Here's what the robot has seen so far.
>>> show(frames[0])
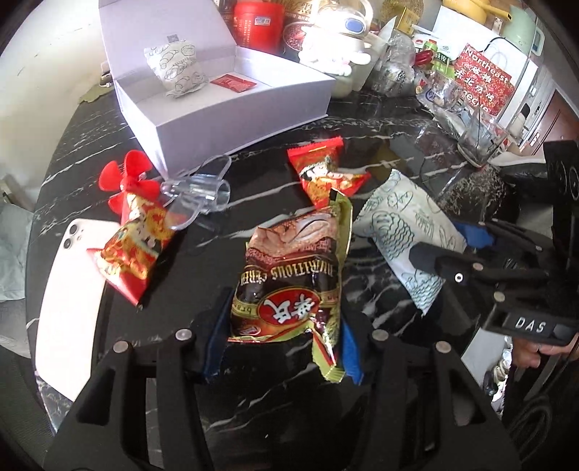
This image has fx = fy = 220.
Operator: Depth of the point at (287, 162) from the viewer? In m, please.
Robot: Approximately 0.21 m.
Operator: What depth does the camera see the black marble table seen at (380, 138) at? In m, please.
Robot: Approximately 0.27 m.
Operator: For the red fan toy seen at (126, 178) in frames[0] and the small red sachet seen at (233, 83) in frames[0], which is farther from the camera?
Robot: The small red sachet.
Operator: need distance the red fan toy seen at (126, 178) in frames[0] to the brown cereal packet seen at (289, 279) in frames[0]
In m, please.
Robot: Approximately 0.15 m.
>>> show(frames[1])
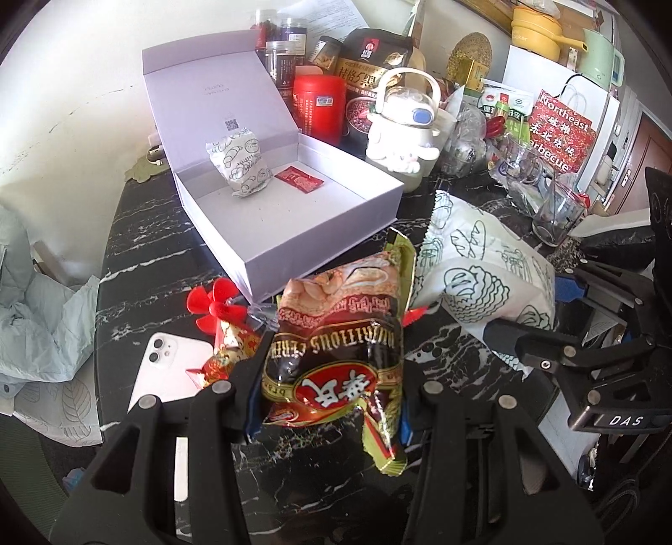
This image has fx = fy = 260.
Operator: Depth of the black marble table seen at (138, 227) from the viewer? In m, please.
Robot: Approximately 0.31 m.
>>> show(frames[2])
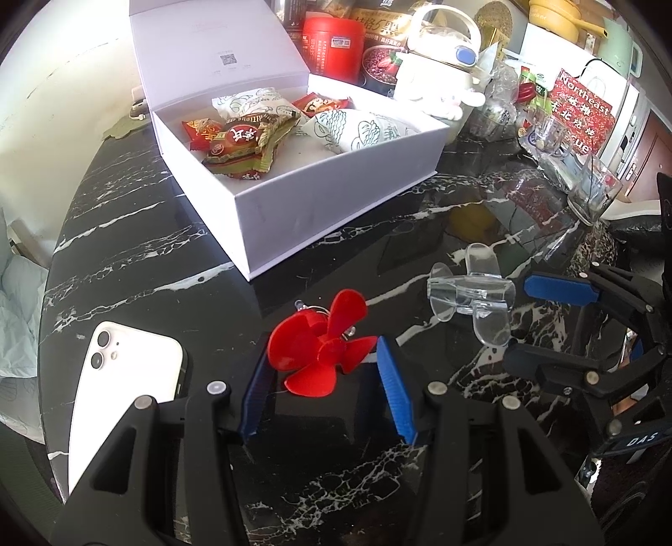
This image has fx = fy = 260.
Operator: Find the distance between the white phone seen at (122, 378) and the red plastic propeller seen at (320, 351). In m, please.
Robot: Approximately 0.11 m.
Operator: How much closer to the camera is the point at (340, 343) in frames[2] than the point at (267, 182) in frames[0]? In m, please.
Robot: 0.09 m.
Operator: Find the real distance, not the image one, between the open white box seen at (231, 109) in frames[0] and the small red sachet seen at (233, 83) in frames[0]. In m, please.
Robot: Approximately 0.18 m.
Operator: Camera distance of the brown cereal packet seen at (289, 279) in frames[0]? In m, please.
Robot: Approximately 0.09 m.
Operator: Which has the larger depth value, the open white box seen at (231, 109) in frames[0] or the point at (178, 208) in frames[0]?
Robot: The open white box seen at (231, 109) in frames[0].
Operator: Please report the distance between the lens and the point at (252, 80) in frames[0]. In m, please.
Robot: Approximately 0.31 m.
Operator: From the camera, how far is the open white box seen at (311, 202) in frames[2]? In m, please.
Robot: Approximately 0.14 m.
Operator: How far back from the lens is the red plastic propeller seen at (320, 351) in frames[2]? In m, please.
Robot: Approximately 0.10 m.
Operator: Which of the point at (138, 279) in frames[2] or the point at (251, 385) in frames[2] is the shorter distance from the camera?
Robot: The point at (251, 385) in frames[2].
